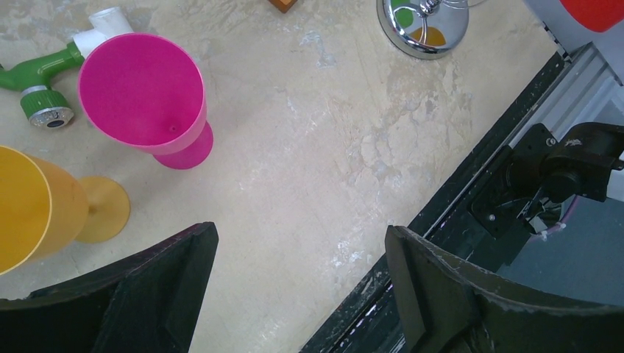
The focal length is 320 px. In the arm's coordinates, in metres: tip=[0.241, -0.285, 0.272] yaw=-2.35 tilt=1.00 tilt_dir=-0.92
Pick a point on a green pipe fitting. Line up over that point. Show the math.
Green pipe fitting: at (26, 79)
Where the gripper would land: (263, 225)
Gap right in the image: about -0.252 m
Gap up in the image: about 0.149 m
Image right, in the arm's axes = (cos(yaw), sin(yaw)) = (cos(-2.35), sin(-2.35)) = (-0.703, -0.711)
Image up, in the arm's axes = (-sin(yaw), cos(yaw)) = (0.711, -0.703)
Move = gap right * image right + gap up * image up = -0.252 * (-0.703, -0.711) + 0.149 * (0.711, -0.703) = (0.283, 0.074) m
New position = tip + move = (0.241, -0.285) + (0.283, 0.074) = (0.524, -0.211) m
Distance to move = sqrt(0.283^2 + 0.074^2) = 0.293 m
Lined up before moving (within 0.02 m)? 0.293 >= 0.02, so no
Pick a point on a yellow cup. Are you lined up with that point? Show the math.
Yellow cup: at (59, 209)
Where the gripper would land: (263, 225)
Gap right in the image: about -0.148 m
Gap up in the image: about 0.011 m
Image right, in the arm's axes = (cos(yaw), sin(yaw)) = (cos(-2.35), sin(-2.35)) = (-0.703, -0.711)
Image up, in the arm's axes = (-sin(yaw), cos(yaw)) = (0.711, -0.703)
Move = gap right * image right + gap up * image up = -0.148 * (-0.703, -0.711) + 0.011 * (0.711, -0.703) = (0.112, 0.097) m
New position = tip + move = (0.241, -0.285) + (0.112, 0.097) = (0.353, -0.188) m
Distance to move = sqrt(0.112^2 + 0.097^2) = 0.148 m
Lined up (within 0.02 m)? 0.148 >= 0.02, so no
